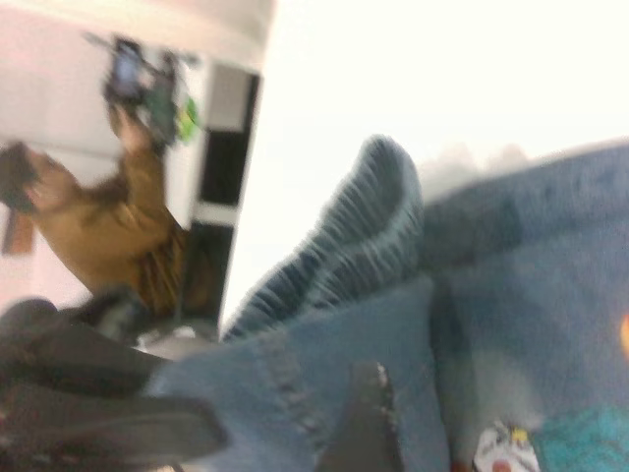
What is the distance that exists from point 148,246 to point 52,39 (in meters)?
1.394

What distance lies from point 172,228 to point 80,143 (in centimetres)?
134.2

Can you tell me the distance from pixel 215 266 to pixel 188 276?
0.098 meters

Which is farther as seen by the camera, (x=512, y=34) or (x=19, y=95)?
(x=19, y=95)

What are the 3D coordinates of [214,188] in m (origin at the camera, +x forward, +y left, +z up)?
(1.782, 0.281, 0.157)

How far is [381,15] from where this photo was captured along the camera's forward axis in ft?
1.722

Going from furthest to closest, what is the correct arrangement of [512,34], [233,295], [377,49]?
[233,295] → [377,49] → [512,34]

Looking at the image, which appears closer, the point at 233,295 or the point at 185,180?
the point at 233,295

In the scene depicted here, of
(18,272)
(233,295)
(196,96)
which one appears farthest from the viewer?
(18,272)

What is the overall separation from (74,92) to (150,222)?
1.334 m

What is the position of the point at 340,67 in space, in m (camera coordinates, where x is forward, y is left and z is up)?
(0.589, -0.031, 0.170)

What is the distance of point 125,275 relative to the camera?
78.70 inches

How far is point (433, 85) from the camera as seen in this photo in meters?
0.448

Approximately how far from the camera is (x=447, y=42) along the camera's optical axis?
1.435 feet

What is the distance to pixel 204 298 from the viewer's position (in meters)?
2.109

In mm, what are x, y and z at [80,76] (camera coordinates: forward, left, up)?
(2865, 1087, 783)

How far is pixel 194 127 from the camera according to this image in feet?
5.434

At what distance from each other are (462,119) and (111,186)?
6.311 ft

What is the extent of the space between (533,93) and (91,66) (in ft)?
9.376

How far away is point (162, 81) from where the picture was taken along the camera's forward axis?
1.958m

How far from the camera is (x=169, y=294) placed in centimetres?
205.9

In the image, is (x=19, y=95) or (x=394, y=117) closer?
(x=394, y=117)

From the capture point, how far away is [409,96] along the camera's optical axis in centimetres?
47.6
